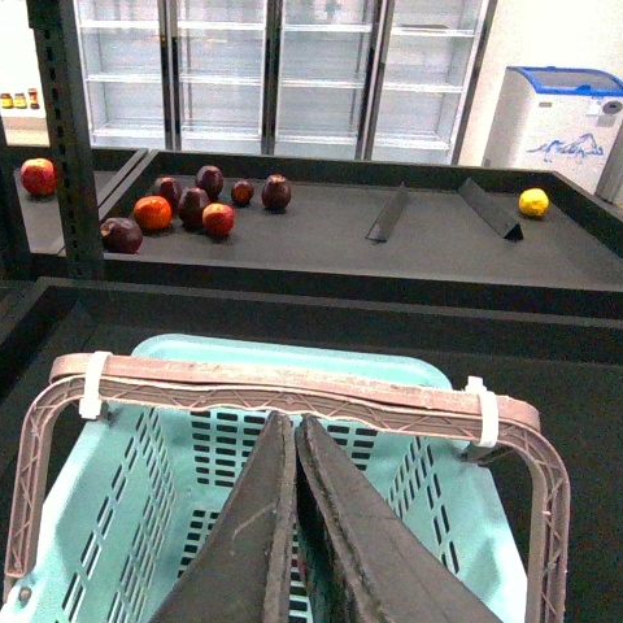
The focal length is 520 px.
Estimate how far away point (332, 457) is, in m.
0.083
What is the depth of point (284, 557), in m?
0.065
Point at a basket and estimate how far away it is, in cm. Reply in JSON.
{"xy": [147, 476], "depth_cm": 45.4}
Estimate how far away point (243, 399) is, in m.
0.267
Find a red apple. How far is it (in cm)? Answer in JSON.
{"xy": [219, 217], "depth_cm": 117.0}
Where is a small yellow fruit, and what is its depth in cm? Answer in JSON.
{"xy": [534, 201], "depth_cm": 132.7}
